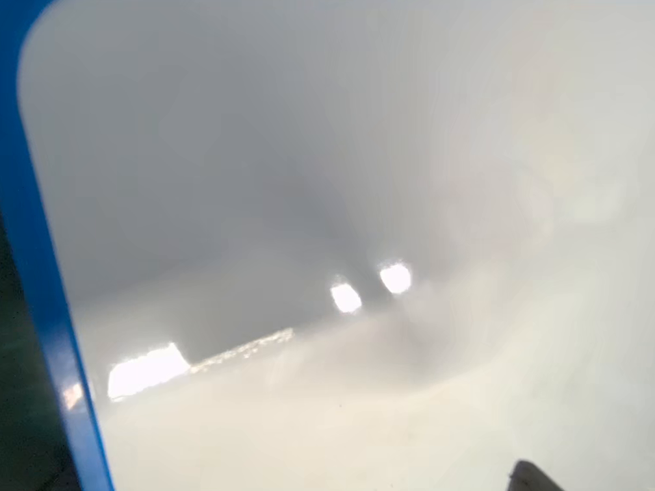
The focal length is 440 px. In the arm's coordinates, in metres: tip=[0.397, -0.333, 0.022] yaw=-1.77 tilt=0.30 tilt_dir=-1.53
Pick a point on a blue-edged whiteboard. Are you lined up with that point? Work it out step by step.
Blue-edged whiteboard: pixel (431, 209)
Going straight down, the gripper lands at: (286, 419)
Gap right in the picture ≈ 0.030 m
Gap up in the picture ≈ 0.048 m
Picture right, in the arm's axes = (cos(yaw), sin(yaw)) = (cos(-1.77), sin(-1.77)) = (-0.198, -0.980)
Picture up, in the arm's axes = (-sin(yaw), cos(yaw)) = (0.980, -0.198)
Move = gap right · picture right + gap up · picture up = 0.030 · (-0.198, -0.980) + 0.048 · (0.980, -0.198) = (0.041, -0.039) m
New position = tip + move = (0.397, -0.333) + (0.041, -0.039) = (0.438, -0.372) m
Distance to move = √(0.041² + (-0.039)²) = 0.057 m
Lined up (within 0.02 m)? 0.057 ≥ 0.02, so no
